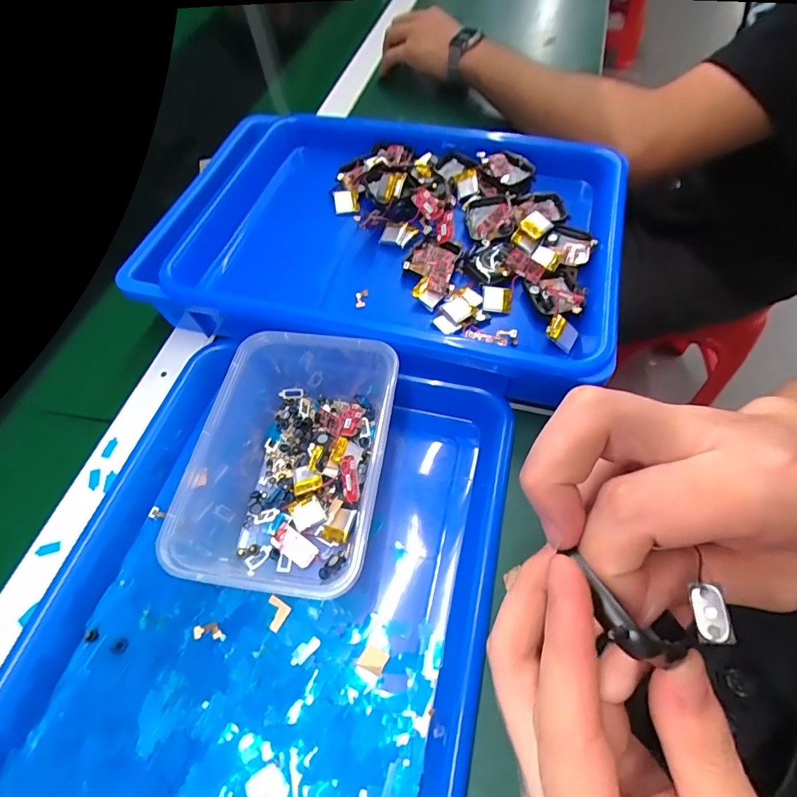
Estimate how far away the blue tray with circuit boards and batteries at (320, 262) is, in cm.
39.6
